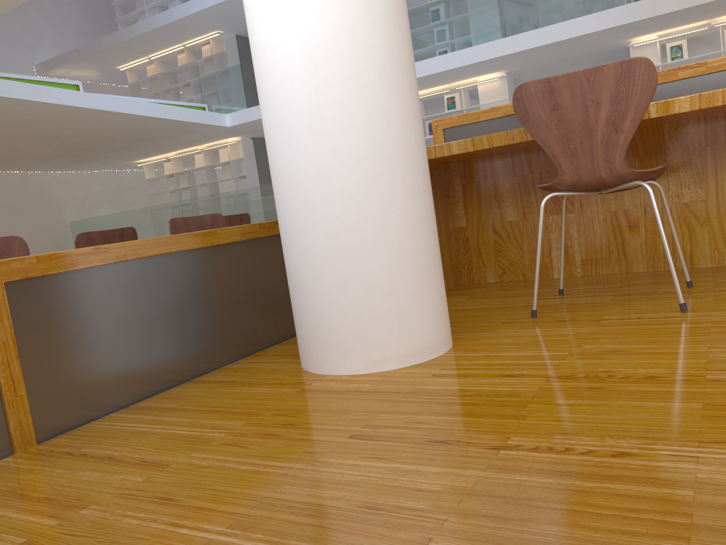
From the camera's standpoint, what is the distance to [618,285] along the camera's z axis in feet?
7.41

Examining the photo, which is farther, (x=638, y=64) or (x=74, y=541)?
(x=638, y=64)

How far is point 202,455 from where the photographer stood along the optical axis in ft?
3.80

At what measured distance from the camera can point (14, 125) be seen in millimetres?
9205

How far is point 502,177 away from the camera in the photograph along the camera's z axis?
8.85 ft

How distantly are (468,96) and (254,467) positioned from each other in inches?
386

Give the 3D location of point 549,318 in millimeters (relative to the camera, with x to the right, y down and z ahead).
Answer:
(557, 139, 1876)

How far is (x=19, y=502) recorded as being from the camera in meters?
1.06

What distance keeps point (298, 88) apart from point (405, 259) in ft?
1.60

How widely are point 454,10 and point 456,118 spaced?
6621mm

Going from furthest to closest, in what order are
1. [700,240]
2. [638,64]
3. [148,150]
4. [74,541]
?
[148,150] → [700,240] → [638,64] → [74,541]

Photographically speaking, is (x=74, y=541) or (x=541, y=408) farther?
(x=541, y=408)

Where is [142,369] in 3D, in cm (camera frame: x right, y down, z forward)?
(-58, 25, 164)

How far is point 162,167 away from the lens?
50.5 feet

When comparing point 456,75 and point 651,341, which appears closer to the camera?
point 651,341

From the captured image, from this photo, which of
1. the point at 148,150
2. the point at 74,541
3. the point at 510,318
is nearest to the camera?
the point at 74,541

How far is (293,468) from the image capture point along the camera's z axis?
1.04m

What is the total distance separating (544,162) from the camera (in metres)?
2.60

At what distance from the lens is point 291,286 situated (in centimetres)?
168

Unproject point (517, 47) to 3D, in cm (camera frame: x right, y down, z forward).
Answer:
(202, -294, 823)

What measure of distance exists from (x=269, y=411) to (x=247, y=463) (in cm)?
29

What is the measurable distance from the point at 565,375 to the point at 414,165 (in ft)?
2.06

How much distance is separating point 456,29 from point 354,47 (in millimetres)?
7845
